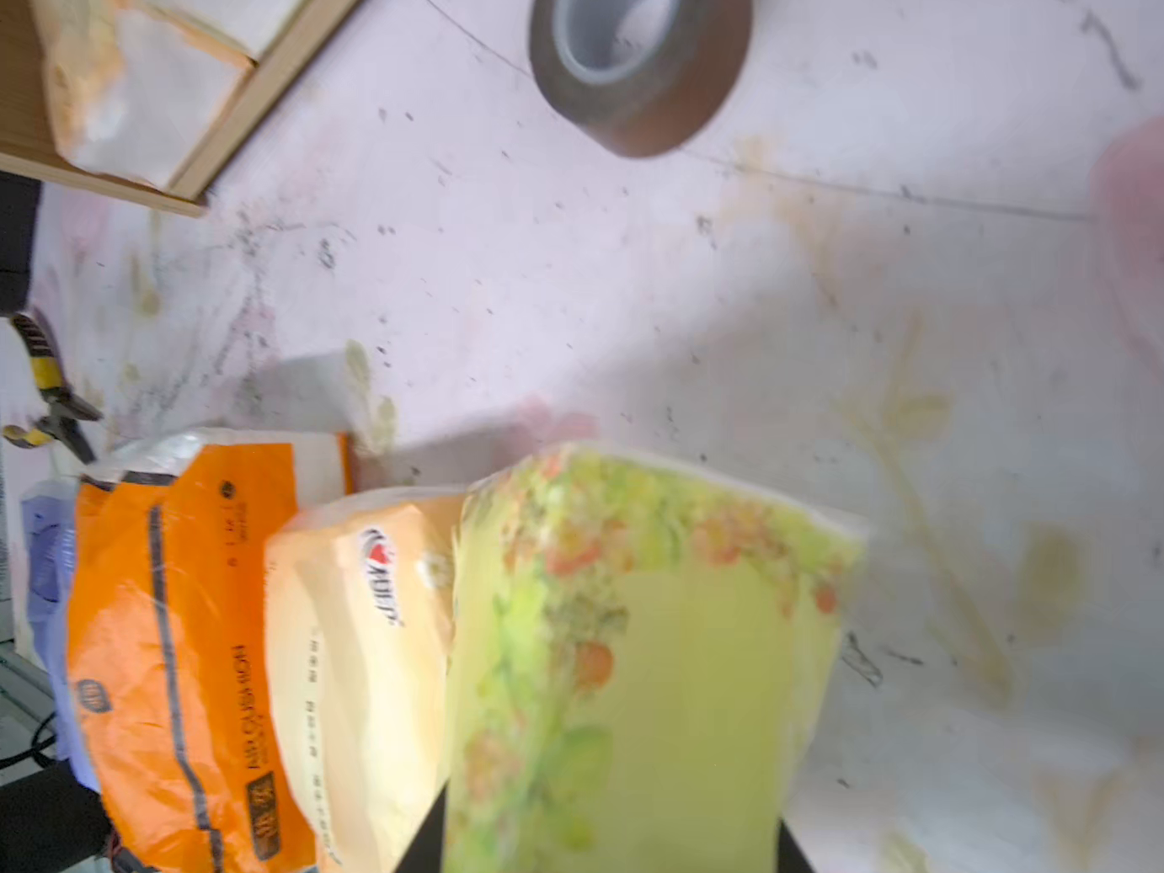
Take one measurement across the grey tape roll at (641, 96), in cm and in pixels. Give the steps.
Real size ≈ 5.8 cm
Opposite edges: (530, 55), (744, 55)
Size in the image = 744 − 530 = 214 px
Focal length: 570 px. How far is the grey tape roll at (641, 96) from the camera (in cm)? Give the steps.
Distance from the camera = focal length × real size ÷ size in the image = 570 × 5.8 ÷ 214 = 15.4 cm
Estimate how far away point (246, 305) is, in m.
0.29
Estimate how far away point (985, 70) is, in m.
0.13
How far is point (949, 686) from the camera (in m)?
0.13
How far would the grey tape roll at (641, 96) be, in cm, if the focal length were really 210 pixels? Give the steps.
Distance from the camera = focal length × real size ÷ size in the image = 210 × 5.8 ÷ 214 = 5.7 cm
